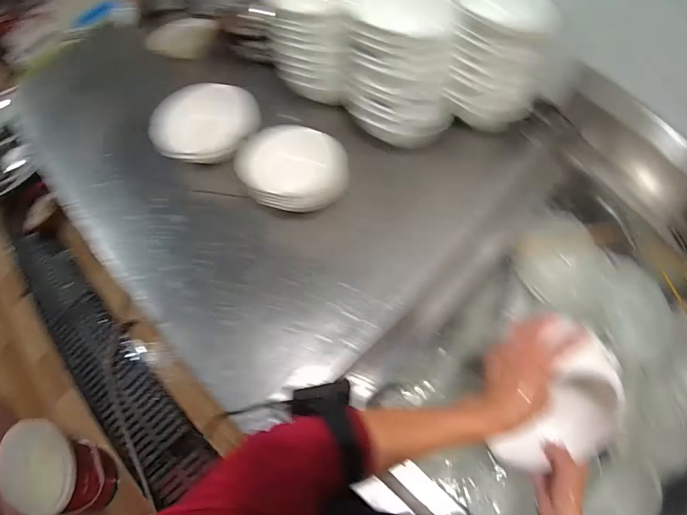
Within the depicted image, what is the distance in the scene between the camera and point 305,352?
0.576m

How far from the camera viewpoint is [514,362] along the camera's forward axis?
40.9 cm

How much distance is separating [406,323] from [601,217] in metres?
0.412

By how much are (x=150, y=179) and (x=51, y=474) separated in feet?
2.849

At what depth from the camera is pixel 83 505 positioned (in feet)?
3.057

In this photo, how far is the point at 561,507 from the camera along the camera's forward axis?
0.398 meters

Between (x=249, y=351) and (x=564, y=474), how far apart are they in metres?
0.460

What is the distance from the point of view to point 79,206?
2.633ft

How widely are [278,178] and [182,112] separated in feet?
0.883

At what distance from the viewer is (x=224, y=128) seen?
2.384 feet

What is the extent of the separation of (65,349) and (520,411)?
1721 mm

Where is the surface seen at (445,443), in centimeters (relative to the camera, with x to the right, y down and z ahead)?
(10.0, 17.2, 37.0)

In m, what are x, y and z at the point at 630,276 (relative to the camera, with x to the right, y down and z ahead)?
(0.491, 0.015, 0.612)

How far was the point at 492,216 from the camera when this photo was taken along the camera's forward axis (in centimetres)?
63.9

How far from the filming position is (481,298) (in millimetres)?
594

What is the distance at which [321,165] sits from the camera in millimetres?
662

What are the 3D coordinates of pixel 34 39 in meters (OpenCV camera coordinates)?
(-1.518, -1.205, 1.570)

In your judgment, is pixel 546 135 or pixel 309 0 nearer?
pixel 309 0

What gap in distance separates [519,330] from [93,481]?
1.252 meters
